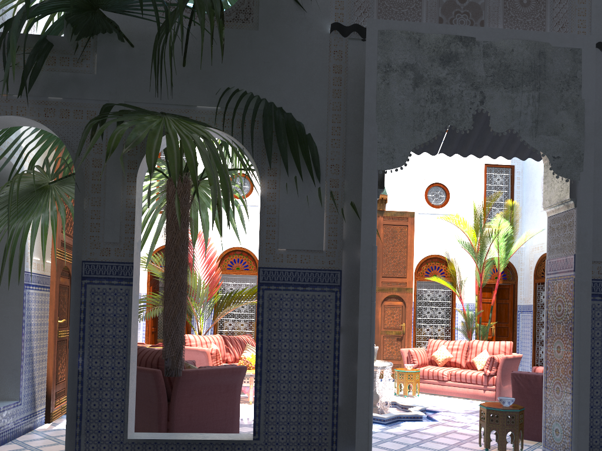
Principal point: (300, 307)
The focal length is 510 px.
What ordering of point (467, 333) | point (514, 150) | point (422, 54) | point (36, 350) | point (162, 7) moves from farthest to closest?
point (467, 333)
point (36, 350)
point (514, 150)
point (162, 7)
point (422, 54)

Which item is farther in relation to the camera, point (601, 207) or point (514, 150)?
point (514, 150)

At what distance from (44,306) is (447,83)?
131 inches

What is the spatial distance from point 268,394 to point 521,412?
1.90m

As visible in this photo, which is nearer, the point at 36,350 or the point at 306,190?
the point at 306,190

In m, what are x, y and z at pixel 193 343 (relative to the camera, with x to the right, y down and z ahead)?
(-1.26, 0.43, 6.01)

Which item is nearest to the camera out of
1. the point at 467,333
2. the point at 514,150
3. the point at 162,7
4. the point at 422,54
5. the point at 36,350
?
the point at 422,54

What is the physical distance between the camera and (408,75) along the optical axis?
267 cm

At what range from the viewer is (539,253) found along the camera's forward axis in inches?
290

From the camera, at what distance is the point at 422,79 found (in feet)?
8.81

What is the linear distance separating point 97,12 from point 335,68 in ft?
4.26

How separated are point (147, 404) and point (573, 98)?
3.16 metres

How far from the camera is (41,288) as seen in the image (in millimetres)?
3999

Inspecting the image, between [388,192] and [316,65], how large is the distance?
491 centimetres

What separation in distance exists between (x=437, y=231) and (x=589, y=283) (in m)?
5.11

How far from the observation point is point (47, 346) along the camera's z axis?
12.9 feet

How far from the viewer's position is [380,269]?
298 inches

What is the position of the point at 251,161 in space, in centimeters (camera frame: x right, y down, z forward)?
(-27, -81, 285)

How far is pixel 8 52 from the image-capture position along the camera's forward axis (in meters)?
2.40

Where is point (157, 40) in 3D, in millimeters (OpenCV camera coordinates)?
(-707, -1309, 2531)

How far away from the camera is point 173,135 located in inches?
96.8

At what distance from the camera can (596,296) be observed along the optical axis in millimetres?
3042

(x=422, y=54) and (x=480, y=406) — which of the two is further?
(x=480, y=406)
